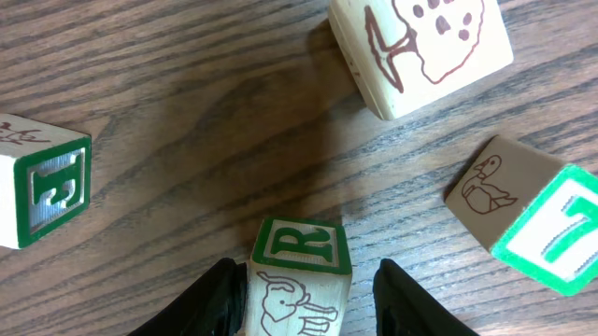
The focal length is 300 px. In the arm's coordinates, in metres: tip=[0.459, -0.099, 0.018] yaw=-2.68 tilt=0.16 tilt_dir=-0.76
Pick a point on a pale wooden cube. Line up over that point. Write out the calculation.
Pale wooden cube: at (521, 200)
Where the gripper would land: (296, 276)
Offset right in the image ≈ 0.058 m
Offset up in the image ≈ 0.031 m
Image right, in the arm's axes = (cos(yaw), sin(yaw)) = (cos(-2.68), sin(-2.68)) = (-0.895, -0.445)
Image up, in the arm's axes = (-sin(yaw), cos(yaw)) = (0.445, -0.895)
Move = offset right · image right + offset up · image up = 0.058 · (-0.895, -0.445) + 0.031 · (0.445, -0.895) = (-0.038, -0.054) m
Target = tip + move = (0.459, -0.099) + (-0.038, -0.054) = (0.421, -0.153) m
Distance to move = √((-0.038)² + (-0.054)²) = 0.066 m
Already lined up (within 0.02 m)? 0.066 ≥ 0.02, so no
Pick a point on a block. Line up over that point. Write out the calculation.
Block: at (44, 149)
Where the gripper would land: (296, 276)
Offset right in the image ≈ -0.075 m
Offset up in the image ≈ 0.040 m
Image right, in the arm's axes = (cos(yaw), sin(yaw)) = (cos(-2.68), sin(-2.68)) = (-0.895, -0.445)
Image up, in the arm's axes = (-sin(yaw), cos(yaw)) = (0.445, -0.895)
Move = offset right · image right + offset up · image up = -0.075 · (-0.895, -0.445) + 0.040 · (0.445, -0.895) = (0.085, -0.002) m
Target = tip + move = (0.459, -0.099) + (0.085, -0.002) = (0.544, -0.101) m
Distance to move = √(0.085² + (-0.002)²) = 0.085 m
Already lined up (within 0.02 m)? 0.085 ≥ 0.02, so no
